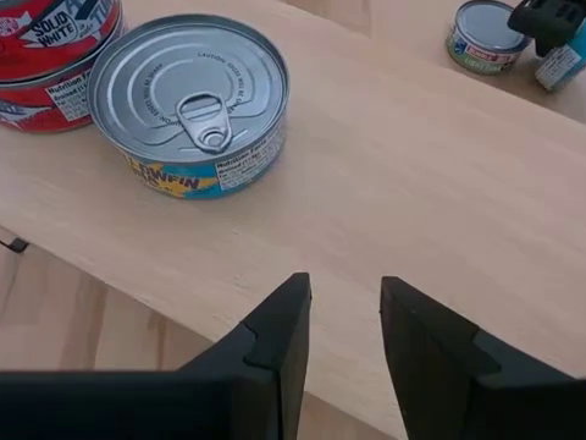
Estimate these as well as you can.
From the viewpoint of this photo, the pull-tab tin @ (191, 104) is 17.0 centimeters away.
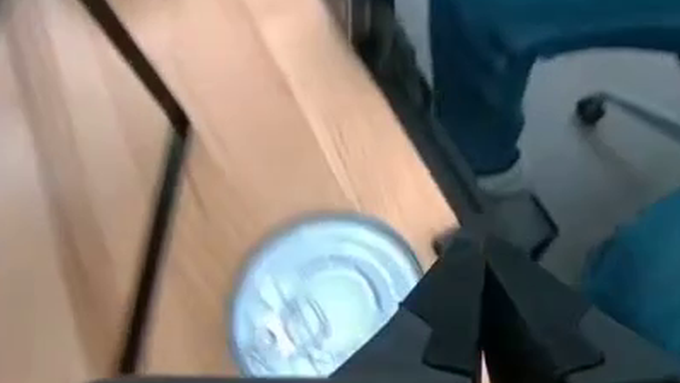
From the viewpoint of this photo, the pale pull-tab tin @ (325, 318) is 27.4 centimeters away.
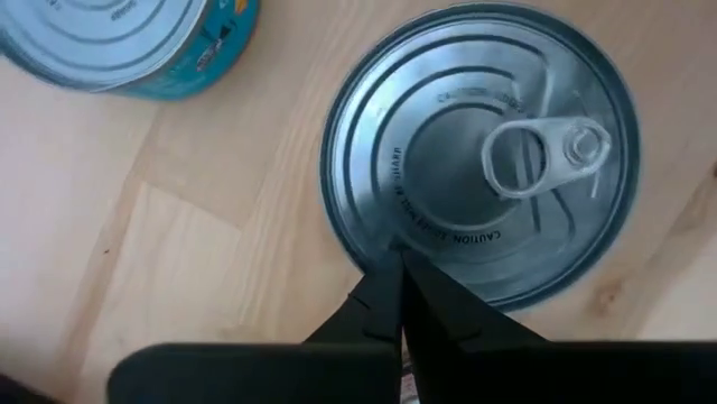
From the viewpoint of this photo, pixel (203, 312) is 15.5 centimeters away.
